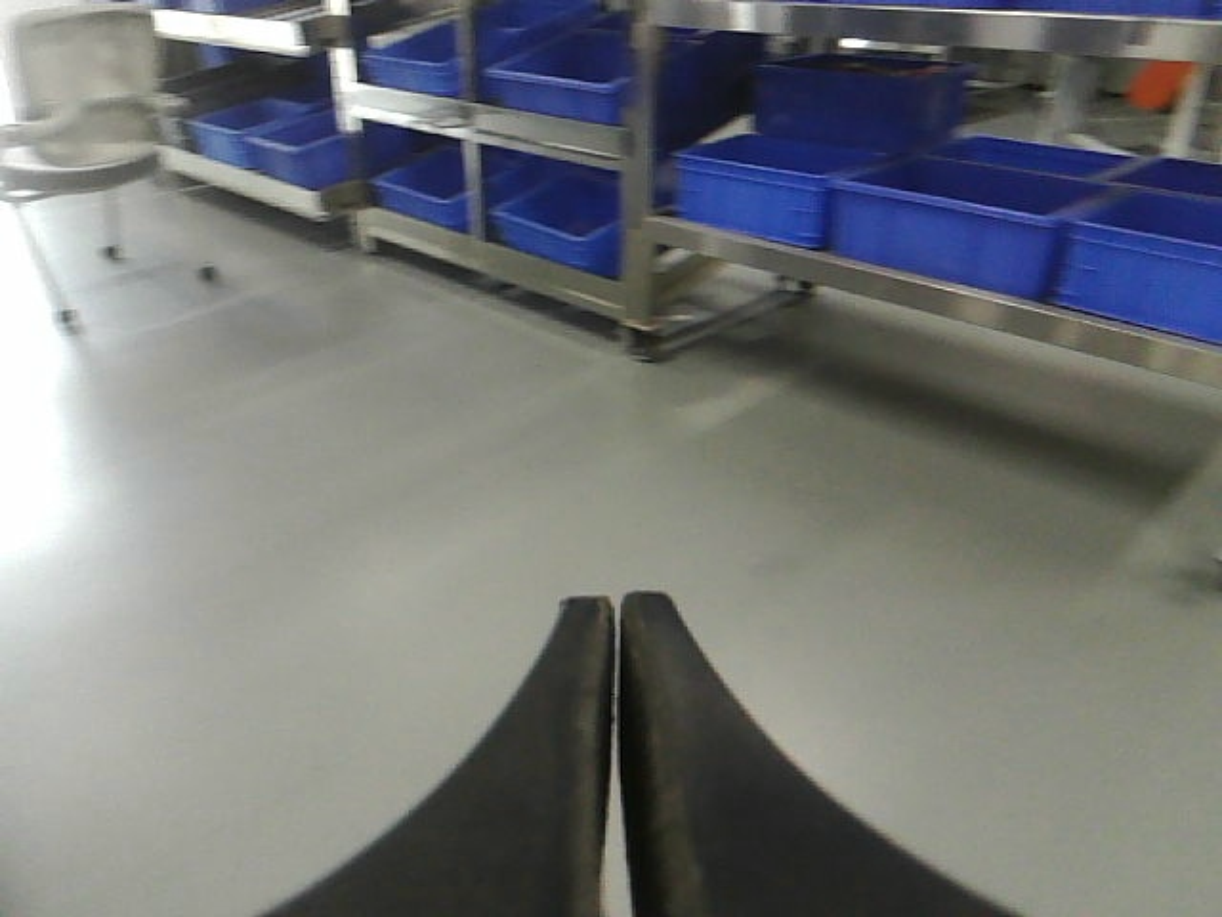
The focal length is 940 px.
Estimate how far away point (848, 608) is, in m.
1.576
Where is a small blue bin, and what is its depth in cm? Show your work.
Pixel: (969, 224)
Opposite edges: (833, 202), (1061, 240)
Size in the image = √((1061 - 833)² + (240 - 202)²) = 231 px
Physical size ≈ 46.7 cm
Depth = focal length × physical size / size in the image = 940 × 46.7 / 231 = 190.0 cm
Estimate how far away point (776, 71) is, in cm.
239.4
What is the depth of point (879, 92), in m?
2.243
